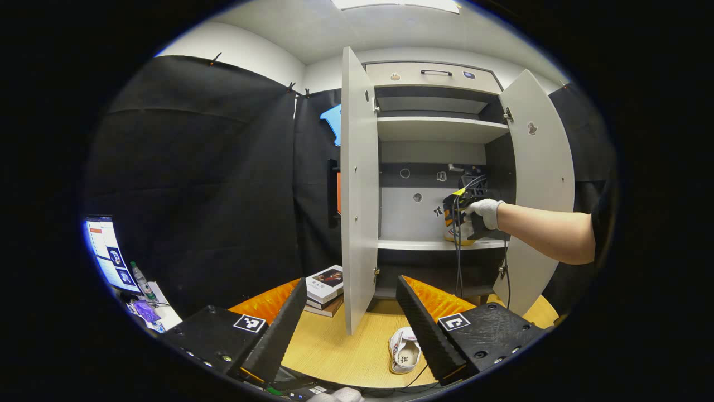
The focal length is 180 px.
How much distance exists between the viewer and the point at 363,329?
444 mm

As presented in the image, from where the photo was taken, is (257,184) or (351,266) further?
(257,184)

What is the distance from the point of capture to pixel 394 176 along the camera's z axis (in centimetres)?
71.9

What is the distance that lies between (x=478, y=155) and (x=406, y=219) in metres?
0.451

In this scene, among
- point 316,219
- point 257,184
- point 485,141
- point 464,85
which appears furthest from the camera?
point 316,219

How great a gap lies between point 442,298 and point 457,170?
27.06 inches

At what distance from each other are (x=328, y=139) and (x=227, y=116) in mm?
595

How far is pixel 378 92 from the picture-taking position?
1.643 feet

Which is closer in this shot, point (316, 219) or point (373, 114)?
point (373, 114)

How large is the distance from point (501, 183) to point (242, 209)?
109.7 cm

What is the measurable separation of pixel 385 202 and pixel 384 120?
396mm

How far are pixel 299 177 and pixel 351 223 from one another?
2.727 feet

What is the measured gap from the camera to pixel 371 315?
0.524 metres

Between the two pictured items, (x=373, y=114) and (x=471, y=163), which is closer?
(x=373, y=114)

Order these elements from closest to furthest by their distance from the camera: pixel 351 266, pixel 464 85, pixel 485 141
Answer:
pixel 351 266 < pixel 464 85 < pixel 485 141

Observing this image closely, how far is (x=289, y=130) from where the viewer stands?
0.931 m

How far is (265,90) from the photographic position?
72.5 centimetres

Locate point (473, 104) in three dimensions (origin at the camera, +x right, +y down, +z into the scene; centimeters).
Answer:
(46.6, -44.1, 47.1)

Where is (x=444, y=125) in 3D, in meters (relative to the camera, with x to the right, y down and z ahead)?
(0.277, -0.272, 0.445)

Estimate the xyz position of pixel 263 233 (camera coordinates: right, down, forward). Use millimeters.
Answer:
(-466, 169, 821)

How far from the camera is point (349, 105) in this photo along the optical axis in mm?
253

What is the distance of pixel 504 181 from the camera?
0.459m

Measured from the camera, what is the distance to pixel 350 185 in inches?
10.39
